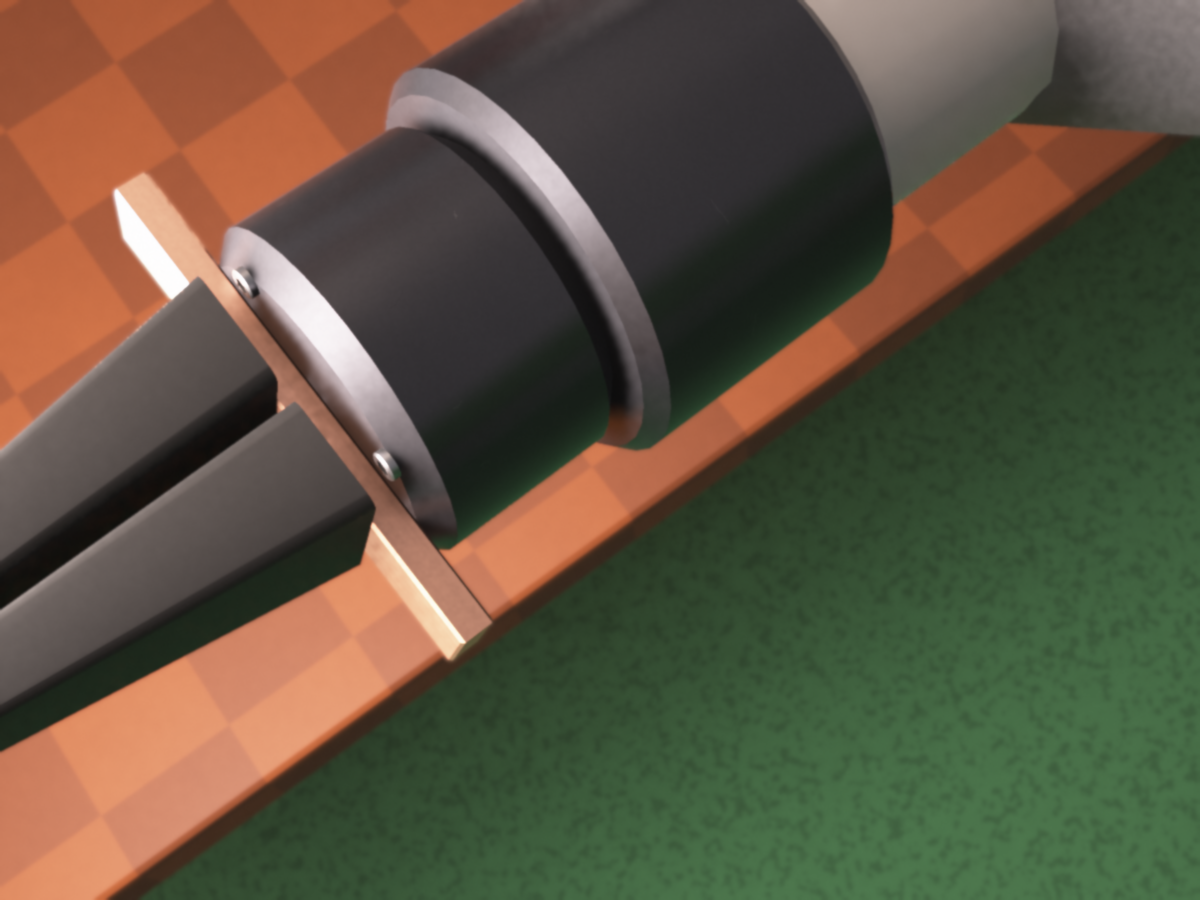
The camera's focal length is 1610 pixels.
What depth does the camera see point column 551, row 668 at?
Answer:
125.0 centimetres
Compare point column 1076, row 706 with point column 24, row 49: which one is closer to the camera?
Answer:
Point column 24, row 49
What's the depth of point column 1174, row 586 in this frame?
Answer:
123.7 centimetres
Quick one: depth of point column 354, row 227?
Answer:
23.1 centimetres
